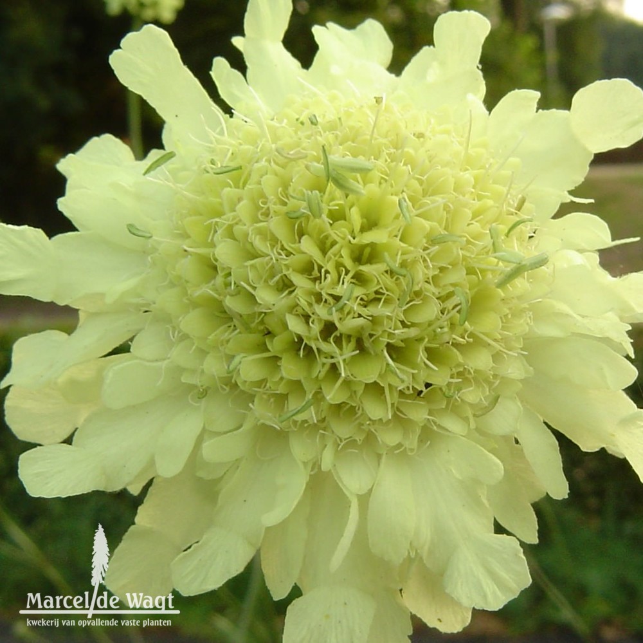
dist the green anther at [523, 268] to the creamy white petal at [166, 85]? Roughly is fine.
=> 0.04 meters
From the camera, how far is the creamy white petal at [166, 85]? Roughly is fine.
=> Maybe 0.09 meters.
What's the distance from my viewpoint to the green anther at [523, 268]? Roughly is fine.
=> The depth is 0.08 meters.
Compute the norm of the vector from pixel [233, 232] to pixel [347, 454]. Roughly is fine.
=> They're about 0.02 meters apart.
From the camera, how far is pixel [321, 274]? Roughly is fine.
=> 0.08 meters from the camera.
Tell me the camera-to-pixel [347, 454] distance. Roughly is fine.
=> 0.08 meters from the camera.
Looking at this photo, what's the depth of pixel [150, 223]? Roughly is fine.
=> It's about 0.09 meters away.
